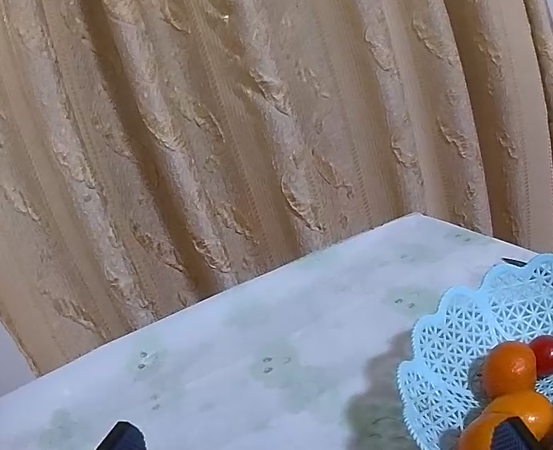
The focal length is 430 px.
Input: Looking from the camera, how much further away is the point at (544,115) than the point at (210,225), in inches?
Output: 6.6 inches
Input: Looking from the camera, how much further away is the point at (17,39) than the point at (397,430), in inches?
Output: 8.8 inches
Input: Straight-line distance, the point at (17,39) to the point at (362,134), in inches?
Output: 23.6 inches
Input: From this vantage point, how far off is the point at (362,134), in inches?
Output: 30.7 inches
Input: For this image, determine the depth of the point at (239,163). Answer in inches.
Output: 28.2 inches
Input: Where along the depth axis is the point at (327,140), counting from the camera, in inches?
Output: 30.7 inches
